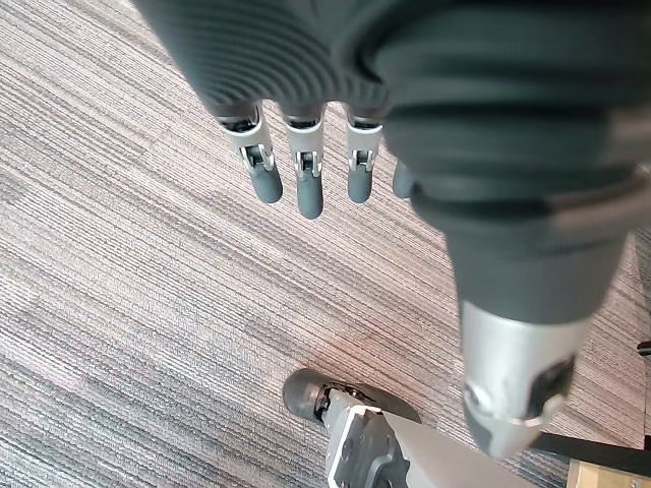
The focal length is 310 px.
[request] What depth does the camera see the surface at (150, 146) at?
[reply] 47.7 centimetres
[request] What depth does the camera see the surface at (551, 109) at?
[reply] 4.1 centimetres
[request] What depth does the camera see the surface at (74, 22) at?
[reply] 50.1 centimetres
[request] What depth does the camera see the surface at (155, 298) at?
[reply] 43.0 centimetres
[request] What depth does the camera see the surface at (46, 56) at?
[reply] 47.6 centimetres
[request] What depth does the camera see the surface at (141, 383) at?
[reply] 40.2 centimetres
